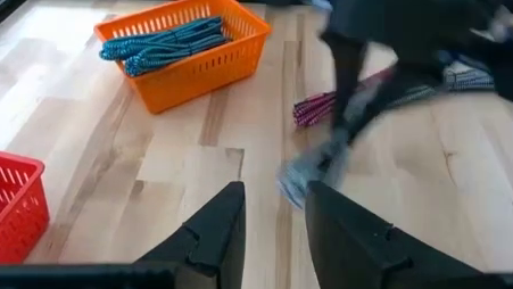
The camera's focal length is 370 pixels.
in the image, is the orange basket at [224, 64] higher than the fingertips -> yep
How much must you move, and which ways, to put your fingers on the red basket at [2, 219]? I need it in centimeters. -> 15.6 centimetres to the left / 7.1 centimetres down / 9.4 centimetres forward
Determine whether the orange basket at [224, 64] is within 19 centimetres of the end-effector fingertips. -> nope
